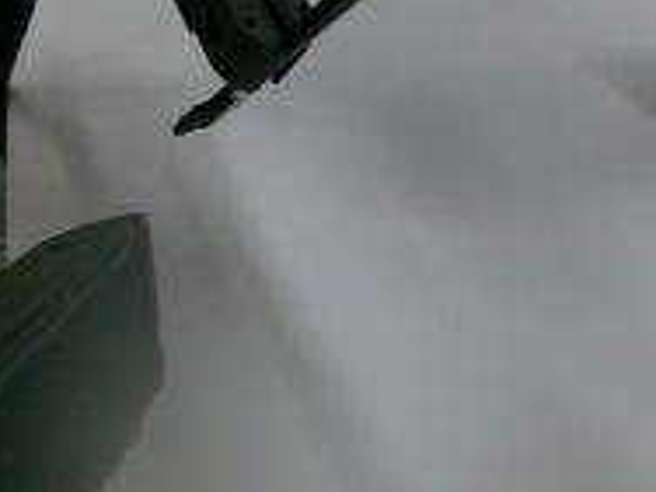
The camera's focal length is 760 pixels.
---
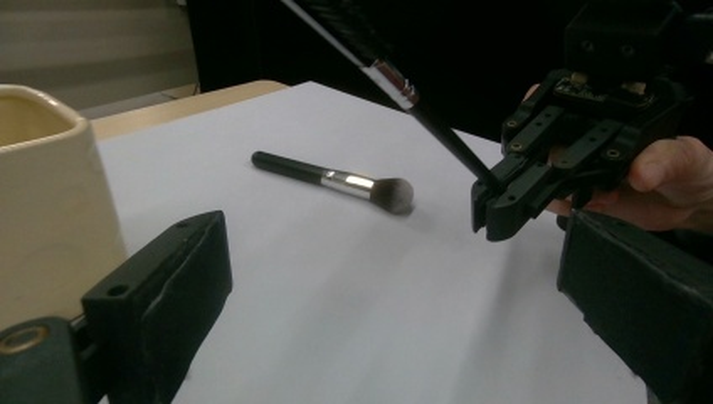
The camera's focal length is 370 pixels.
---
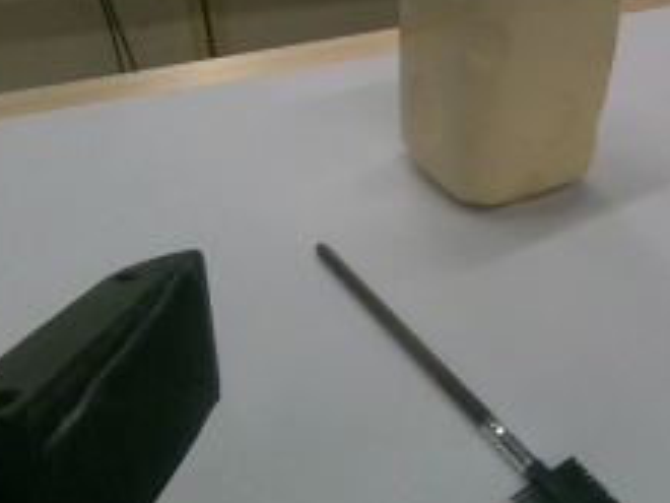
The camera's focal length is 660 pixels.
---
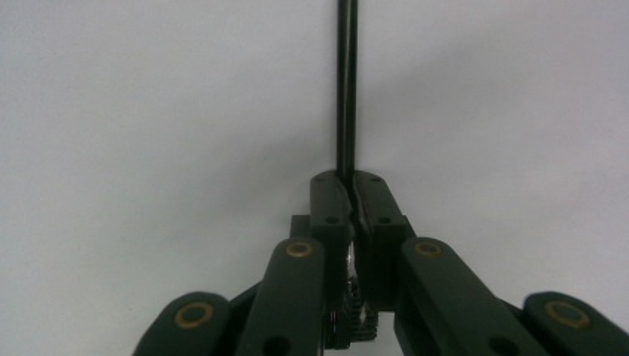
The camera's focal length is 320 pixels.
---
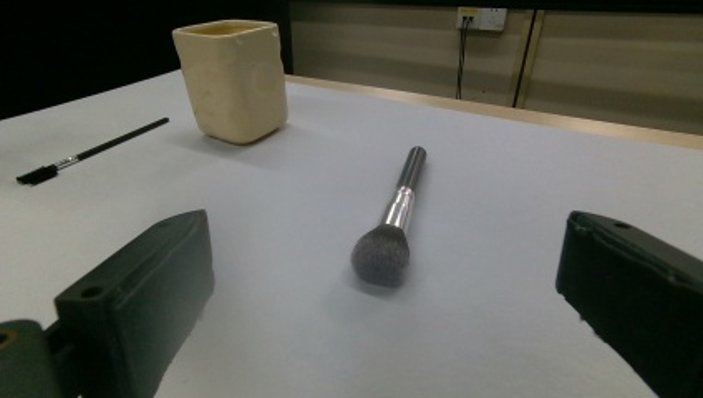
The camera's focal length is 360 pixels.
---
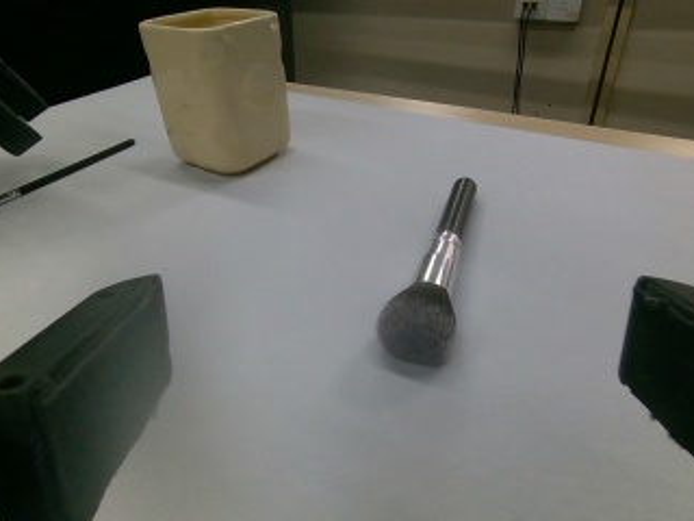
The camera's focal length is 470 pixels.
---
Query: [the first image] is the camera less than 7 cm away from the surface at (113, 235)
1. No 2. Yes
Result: 1. No
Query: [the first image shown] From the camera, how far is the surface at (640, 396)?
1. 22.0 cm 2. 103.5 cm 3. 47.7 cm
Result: 1. 22.0 cm
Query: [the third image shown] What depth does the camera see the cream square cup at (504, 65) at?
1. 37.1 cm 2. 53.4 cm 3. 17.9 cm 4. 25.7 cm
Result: 4. 25.7 cm
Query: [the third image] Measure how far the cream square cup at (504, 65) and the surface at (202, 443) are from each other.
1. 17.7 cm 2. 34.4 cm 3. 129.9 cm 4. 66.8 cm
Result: 1. 17.7 cm
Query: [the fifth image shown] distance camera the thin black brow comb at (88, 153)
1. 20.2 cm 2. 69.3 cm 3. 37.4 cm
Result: 3. 37.4 cm
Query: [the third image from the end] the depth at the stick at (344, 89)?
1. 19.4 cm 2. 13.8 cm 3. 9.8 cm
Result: 3. 9.8 cm
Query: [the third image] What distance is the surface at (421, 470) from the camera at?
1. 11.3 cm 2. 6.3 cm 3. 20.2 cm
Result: 3. 20.2 cm
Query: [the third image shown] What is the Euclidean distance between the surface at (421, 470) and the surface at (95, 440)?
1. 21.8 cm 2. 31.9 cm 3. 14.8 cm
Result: 3. 14.8 cm
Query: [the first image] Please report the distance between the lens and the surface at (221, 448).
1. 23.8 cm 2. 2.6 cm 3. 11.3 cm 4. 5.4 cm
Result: 1. 23.8 cm
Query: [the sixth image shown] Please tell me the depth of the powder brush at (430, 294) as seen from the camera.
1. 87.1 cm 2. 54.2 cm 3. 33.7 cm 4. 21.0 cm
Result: 4. 21.0 cm
